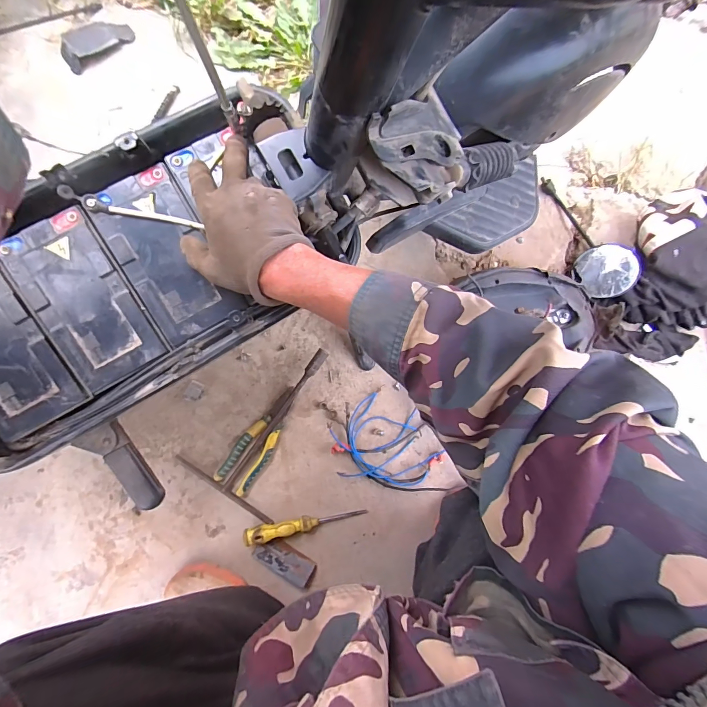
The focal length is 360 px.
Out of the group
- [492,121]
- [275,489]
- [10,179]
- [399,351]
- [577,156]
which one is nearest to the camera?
[10,179]

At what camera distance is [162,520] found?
1.947 ft

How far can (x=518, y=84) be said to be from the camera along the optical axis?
358 millimetres

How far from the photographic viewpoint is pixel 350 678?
175mm

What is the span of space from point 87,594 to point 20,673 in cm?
43.4

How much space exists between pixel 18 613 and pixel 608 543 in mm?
828

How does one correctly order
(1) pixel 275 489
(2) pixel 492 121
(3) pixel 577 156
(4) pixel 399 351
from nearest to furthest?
1. (4) pixel 399 351
2. (2) pixel 492 121
3. (1) pixel 275 489
4. (3) pixel 577 156

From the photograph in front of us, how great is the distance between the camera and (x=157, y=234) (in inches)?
15.82

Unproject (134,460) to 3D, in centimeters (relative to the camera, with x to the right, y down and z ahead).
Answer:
(-28.5, 13.9, 46.7)

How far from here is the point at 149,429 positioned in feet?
1.992

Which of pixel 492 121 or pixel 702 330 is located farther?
pixel 702 330

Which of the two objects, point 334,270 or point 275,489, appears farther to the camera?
point 275,489

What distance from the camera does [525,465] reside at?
0.752ft

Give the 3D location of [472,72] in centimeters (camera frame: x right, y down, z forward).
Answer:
(11.7, -27.8, 35.5)

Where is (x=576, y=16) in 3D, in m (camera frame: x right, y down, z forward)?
(0.202, -0.306, 0.326)

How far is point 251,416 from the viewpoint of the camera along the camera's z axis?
62.4 centimetres

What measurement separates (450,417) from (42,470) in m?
0.683

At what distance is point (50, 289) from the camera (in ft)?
1.275

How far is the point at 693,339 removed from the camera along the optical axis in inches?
27.11

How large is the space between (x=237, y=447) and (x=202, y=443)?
0.065 meters

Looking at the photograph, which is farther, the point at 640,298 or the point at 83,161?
the point at 640,298

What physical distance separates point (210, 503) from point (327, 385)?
0.910 ft

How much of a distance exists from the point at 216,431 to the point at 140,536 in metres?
0.204
